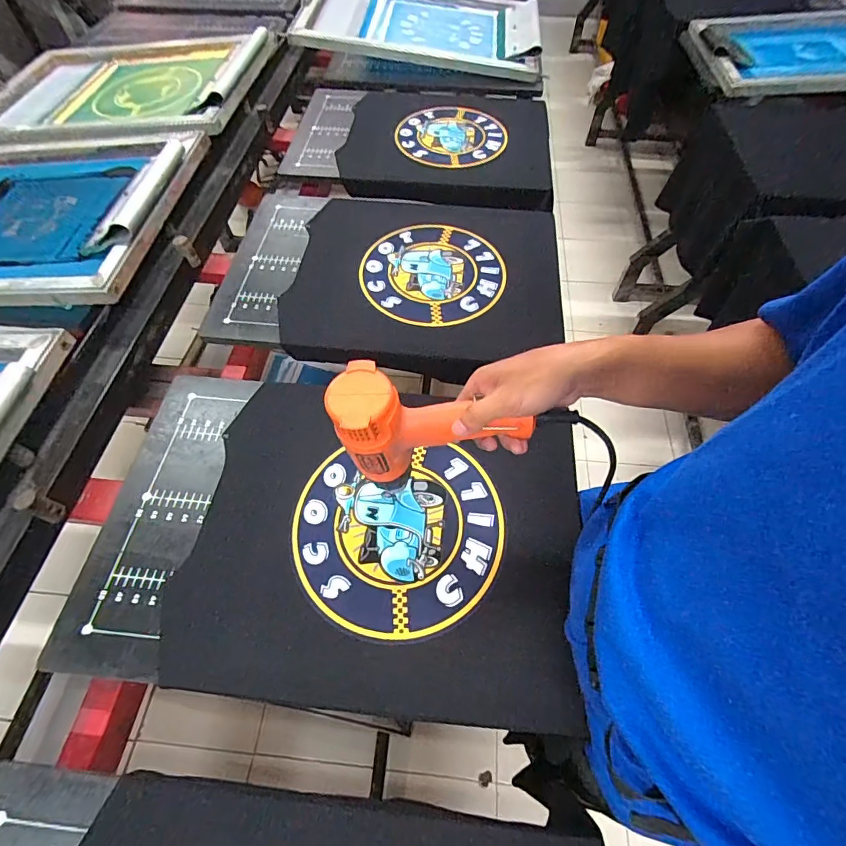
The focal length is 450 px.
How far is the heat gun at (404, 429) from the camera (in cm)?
44.3
